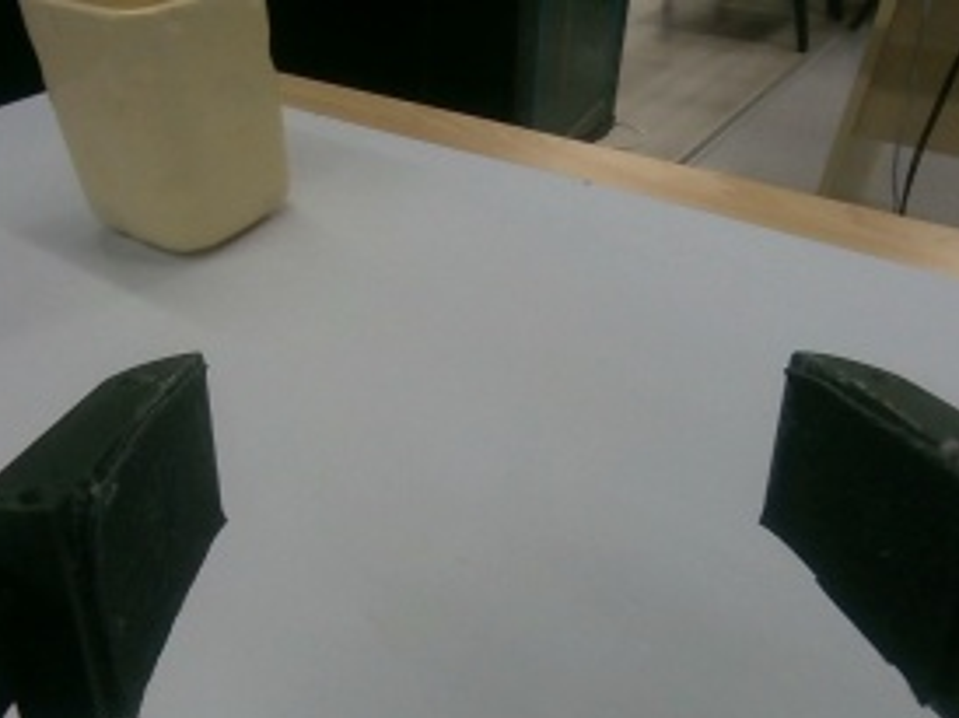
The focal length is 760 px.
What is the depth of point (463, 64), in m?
1.51
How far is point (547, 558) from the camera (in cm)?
23.1
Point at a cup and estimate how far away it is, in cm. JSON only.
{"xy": [159, 113], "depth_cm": 32.1}
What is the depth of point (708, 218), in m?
0.40
